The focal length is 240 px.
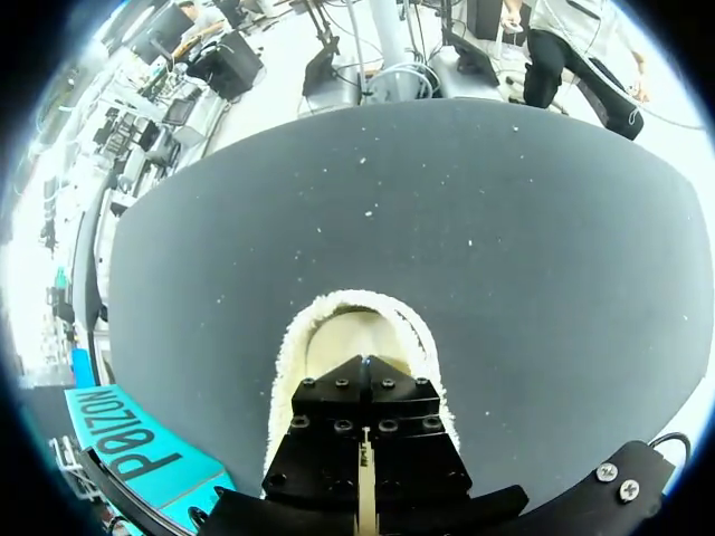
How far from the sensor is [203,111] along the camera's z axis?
43.33 inches

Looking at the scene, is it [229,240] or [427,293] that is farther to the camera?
[229,240]

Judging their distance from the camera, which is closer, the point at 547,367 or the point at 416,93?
the point at 547,367

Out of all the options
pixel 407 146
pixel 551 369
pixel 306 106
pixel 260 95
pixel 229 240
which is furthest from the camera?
pixel 260 95

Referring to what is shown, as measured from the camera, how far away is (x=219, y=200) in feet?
0.603

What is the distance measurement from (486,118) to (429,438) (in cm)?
20.4

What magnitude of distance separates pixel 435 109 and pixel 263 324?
0.209 meters

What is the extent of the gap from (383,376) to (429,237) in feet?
0.282

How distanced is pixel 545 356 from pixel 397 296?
0.350ft

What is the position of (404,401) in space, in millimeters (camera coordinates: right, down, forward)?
(13, 43, 71)

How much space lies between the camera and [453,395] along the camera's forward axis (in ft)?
0.402

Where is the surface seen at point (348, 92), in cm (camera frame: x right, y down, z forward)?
(-6.5, -68.2, 68.3)

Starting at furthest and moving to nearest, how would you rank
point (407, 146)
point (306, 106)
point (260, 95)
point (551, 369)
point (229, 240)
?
point (260, 95) > point (306, 106) > point (229, 240) > point (407, 146) > point (551, 369)

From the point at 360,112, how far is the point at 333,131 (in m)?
0.028

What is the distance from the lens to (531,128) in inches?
5.00

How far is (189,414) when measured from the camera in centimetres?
17.0

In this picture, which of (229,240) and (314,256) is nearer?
(314,256)

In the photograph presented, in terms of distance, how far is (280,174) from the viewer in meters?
0.169

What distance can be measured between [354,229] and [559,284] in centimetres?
14.0

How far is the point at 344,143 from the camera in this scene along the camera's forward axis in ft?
0.522

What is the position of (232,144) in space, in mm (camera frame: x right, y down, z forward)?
(-141, -139, 194)

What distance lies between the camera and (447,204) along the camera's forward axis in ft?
0.448

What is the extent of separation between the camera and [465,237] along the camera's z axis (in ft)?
0.433
